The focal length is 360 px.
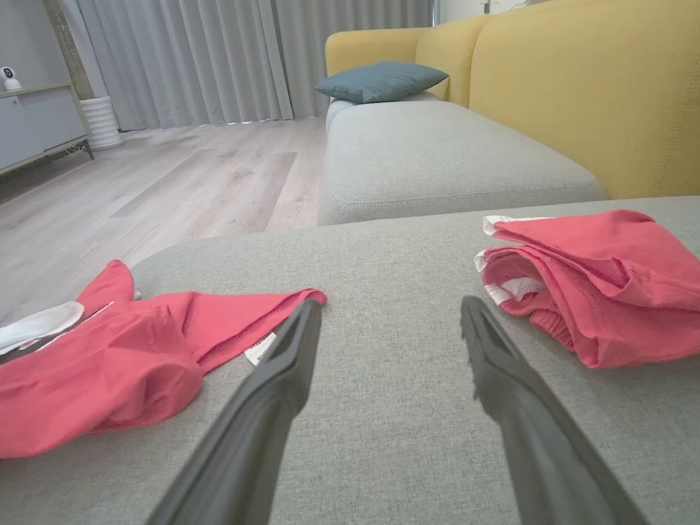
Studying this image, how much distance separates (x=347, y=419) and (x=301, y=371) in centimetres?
15.0

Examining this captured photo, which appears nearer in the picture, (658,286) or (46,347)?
(658,286)

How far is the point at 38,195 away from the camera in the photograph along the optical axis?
2036 millimetres

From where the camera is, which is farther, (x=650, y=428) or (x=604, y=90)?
(x=604, y=90)

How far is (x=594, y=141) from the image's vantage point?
715mm

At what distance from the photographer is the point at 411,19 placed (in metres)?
3.24

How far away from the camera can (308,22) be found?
3.26 meters

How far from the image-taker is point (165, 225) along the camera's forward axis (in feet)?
4.96

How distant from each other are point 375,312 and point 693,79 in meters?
0.66

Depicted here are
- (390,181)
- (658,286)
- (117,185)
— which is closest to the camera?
(658,286)

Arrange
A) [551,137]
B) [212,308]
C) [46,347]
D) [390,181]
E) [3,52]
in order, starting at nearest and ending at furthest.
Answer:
1. [46,347]
2. [212,308]
3. [390,181]
4. [551,137]
5. [3,52]

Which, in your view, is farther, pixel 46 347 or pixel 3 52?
pixel 3 52

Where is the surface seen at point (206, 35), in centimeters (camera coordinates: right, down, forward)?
(-124.5, -199.0, 328.6)

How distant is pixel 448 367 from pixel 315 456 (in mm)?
101

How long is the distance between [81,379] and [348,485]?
180mm

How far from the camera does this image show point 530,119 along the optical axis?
0.98 meters

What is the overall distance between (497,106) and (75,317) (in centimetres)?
131.3

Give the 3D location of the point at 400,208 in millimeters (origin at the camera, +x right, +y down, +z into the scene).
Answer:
(92, -96, 637)

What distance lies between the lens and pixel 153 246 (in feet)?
4.42

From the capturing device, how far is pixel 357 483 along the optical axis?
184 mm

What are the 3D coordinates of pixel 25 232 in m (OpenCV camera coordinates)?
(-1.350, -0.122, 1.582)

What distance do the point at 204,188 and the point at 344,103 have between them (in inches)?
32.08

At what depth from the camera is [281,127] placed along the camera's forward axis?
10.684 ft
